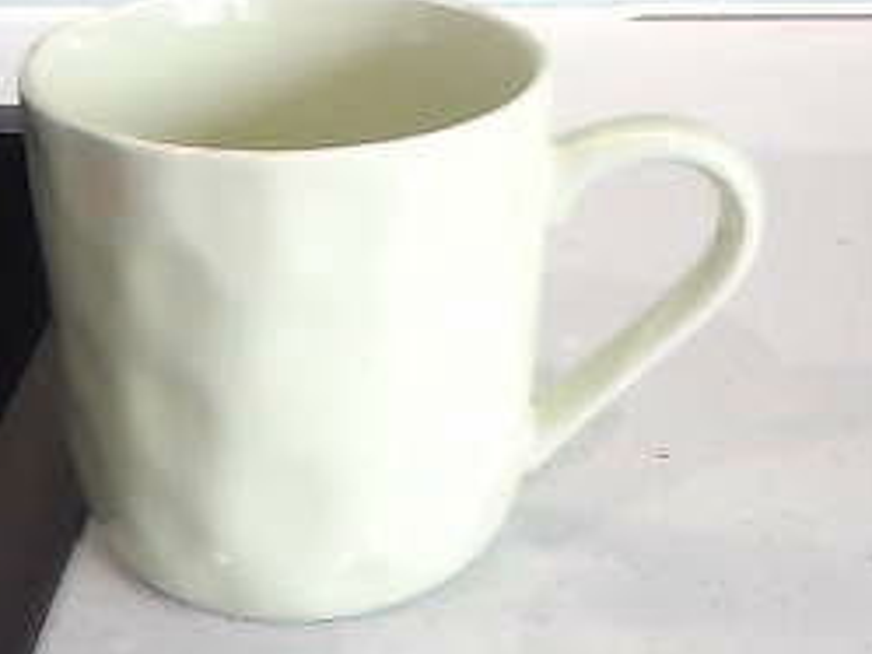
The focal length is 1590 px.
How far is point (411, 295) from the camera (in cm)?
24.5
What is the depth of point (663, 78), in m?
0.531
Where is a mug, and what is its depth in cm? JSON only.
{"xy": [295, 295], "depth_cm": 24.0}
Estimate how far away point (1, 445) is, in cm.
32.4
